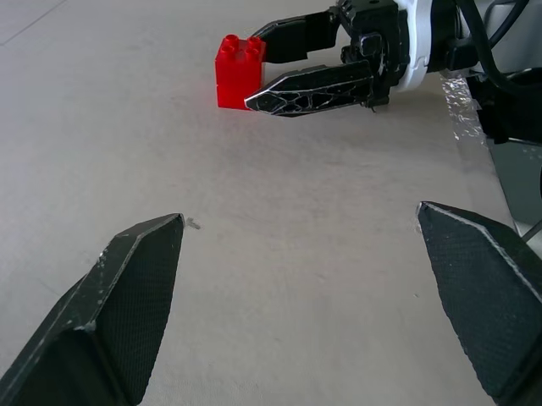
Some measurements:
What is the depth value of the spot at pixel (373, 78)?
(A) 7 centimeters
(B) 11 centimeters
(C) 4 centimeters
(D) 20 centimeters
D
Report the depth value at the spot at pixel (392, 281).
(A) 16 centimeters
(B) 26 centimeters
A
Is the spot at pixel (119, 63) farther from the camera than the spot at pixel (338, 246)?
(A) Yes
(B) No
A
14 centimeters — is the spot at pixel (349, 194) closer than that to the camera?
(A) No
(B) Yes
A
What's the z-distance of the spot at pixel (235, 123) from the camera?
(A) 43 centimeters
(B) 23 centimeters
B
